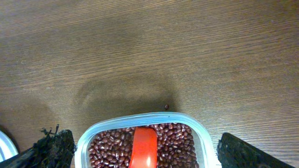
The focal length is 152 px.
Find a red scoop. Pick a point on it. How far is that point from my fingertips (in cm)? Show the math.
Where the fingertips would meet: pixel (147, 139), depth: about 9.5 cm
Red scoop: pixel (144, 149), depth: about 18.0 cm
Ahead = object depth - fingertip depth = 18.0 - 9.5 = 8.5 cm
Right of the fingertips: about -0.5 cm
Down from the fingertips: about 4.4 cm
Distance = sqrt(ahead^2 + right^2 + down^2) = sqrt(8.5^2 + (-0.5)^2 + 4.4^2) = 9.6 cm
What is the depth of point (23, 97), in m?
0.268
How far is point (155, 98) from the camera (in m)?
0.246
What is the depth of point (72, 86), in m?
0.260
